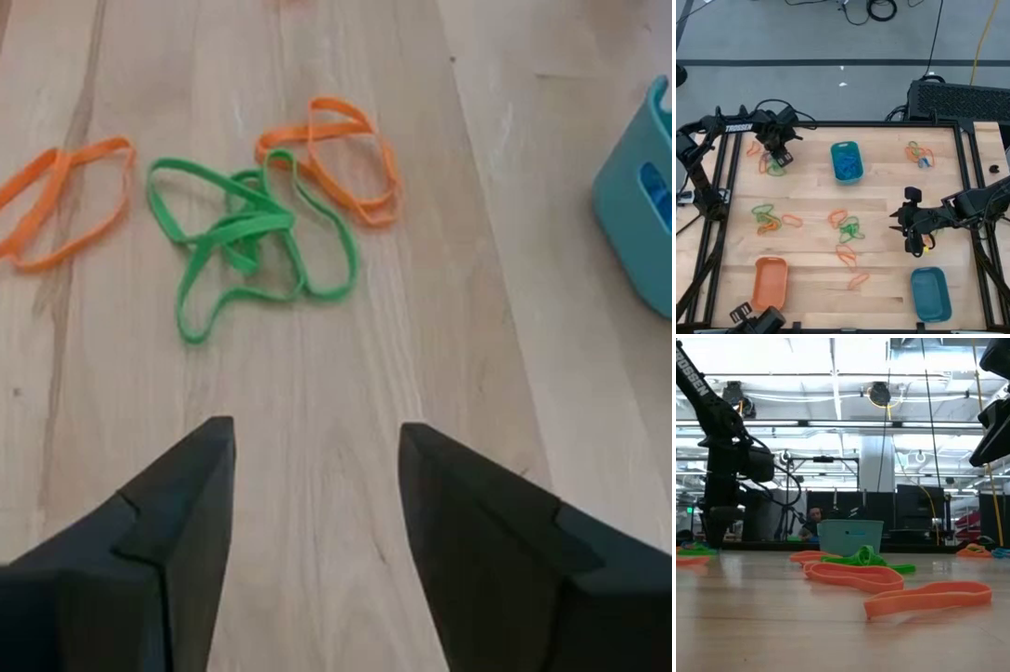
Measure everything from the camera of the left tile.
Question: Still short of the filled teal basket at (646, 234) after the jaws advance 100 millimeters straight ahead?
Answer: yes

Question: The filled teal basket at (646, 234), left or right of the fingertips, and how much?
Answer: It comes to 152 millimeters right.

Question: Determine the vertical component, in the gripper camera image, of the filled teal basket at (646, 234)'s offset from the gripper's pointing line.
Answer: About 8 millimeters up.

